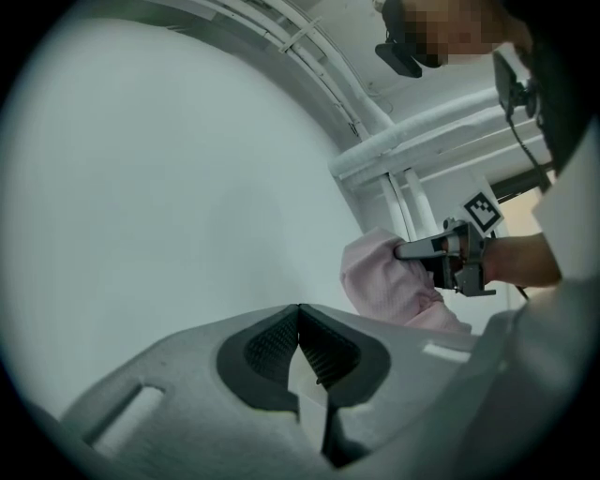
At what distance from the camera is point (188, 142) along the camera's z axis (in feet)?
0.95

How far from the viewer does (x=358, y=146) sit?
2.621 feet

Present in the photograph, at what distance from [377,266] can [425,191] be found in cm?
117.7

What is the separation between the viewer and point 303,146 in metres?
0.76

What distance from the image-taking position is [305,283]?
49.3 cm

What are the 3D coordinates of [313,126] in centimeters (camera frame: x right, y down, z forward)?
(11.4, -95.7, 100.5)

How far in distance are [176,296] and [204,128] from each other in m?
0.48

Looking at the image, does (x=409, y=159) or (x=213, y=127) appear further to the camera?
(x=409, y=159)

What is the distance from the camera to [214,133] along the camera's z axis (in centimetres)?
35.3

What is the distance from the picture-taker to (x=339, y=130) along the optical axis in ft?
4.55

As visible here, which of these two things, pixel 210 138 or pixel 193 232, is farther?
pixel 210 138

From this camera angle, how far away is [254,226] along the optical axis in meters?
0.40

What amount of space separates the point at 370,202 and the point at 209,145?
1.30 meters

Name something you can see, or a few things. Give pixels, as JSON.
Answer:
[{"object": "pink garment", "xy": [386, 287]}]

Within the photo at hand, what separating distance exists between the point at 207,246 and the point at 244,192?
19.5cm

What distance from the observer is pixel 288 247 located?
0.48m

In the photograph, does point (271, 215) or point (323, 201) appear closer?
point (271, 215)

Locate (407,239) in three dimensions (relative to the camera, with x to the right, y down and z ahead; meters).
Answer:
(0.696, 0.000, 0.794)
